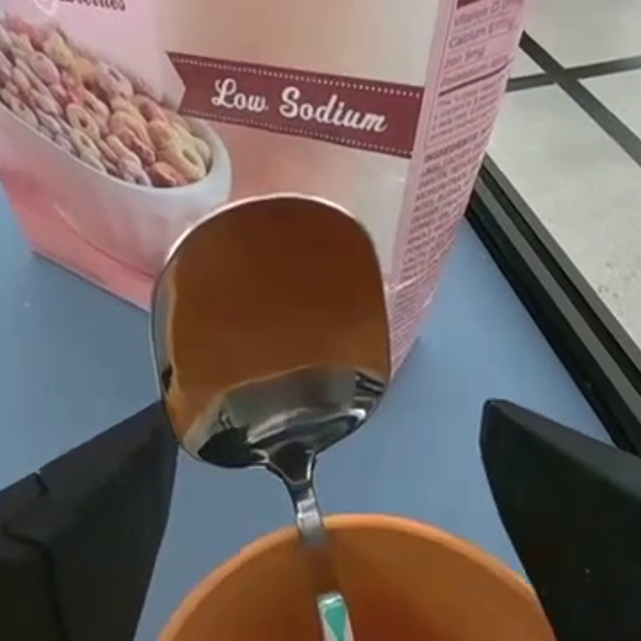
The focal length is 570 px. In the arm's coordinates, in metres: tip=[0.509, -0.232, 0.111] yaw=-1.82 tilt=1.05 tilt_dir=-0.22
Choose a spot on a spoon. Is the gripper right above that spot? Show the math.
Spoon: pixel (273, 339)
Where the gripper would land: (323, 421)
Offset right in the image ≈ -0.009 m
Offset up in the image ≈ -0.002 m
Image right, in the arm's axes = (cos(yaw), sin(yaw)) = (cos(-1.82), sin(-1.82)) = (-0.247, -0.969)
Image up, in the arm's axes = (-sin(yaw), cos(yaw)) = (0.969, -0.247)
Move = offset right × image right + offset up × image up = -0.009 × (-0.247, -0.969) + (-0.002) × (0.969, -0.247) = (0.000, 0.009) m
Goal = tip + move = (0.509, -0.232) + (0.000, 0.009) = (0.509, -0.223) m
Length of the move = √(0.000² + 0.009²) = 0.009 m
Lined up (within 0.02 m)? 0.009 < 0.02, so yes
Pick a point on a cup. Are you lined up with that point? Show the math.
Cup: pixel (358, 581)
Where the gripper would land: (323, 421)
Offset right in the image ≈ 0.006 m
Offset up in the image ≈ -0.023 m
Image right, in the arm's axes = (cos(yaw), sin(yaw)) = (cos(-1.82), sin(-1.82)) = (-0.247, -0.969)
Image up, in the arm's axes = (-sin(yaw), cos(yaw)) = (0.969, -0.247)
Move = offset right × image right + offset up × image up = 0.006 × (-0.247, -0.969) + (-0.023) × (0.969, -0.247) = (-0.024, 0.000) m
Goal = tip + move = (0.509, -0.232) + (-0.024, 0.000) = (0.485, -0.232) m
Length of the move = √((-0.024)² + 0.000²) = 0.024 m
Lined up (within 0.02 m)? 0.024 ≥ 0.02, so no
